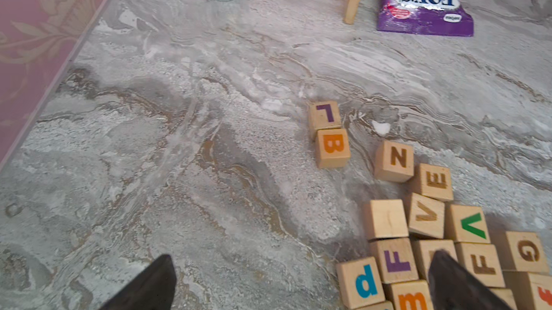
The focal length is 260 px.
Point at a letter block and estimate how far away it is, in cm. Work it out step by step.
Location: (361, 289)
Edge pixels: (340, 287), (378, 278)
Span in the image = sqrt((378 - 340)^2 + (287 - 278)^2) = 39 px
True span: about 3.2 cm
Depth = focal length * true span / span in the image = 260 * 3.2 / 39 = 21.3 cm
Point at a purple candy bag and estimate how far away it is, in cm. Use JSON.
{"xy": [420, 2], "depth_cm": 35.6}
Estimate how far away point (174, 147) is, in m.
0.275
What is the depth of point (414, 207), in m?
0.231
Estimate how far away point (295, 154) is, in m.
0.279
